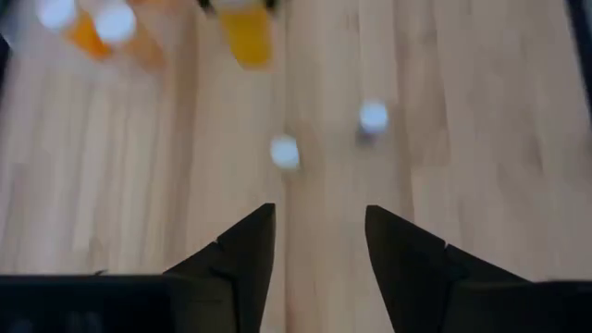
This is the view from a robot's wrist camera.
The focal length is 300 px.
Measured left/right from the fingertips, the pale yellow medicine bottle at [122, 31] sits 202 millimetres to the left.
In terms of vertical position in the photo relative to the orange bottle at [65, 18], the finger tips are further down.
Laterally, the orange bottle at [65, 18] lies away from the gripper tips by 273 millimetres to the left.
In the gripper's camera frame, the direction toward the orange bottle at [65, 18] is up.
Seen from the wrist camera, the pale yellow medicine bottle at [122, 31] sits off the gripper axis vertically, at 86 millimetres up.
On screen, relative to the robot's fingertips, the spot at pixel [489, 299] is lower.
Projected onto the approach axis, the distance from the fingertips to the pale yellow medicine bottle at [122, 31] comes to 256 millimetres.
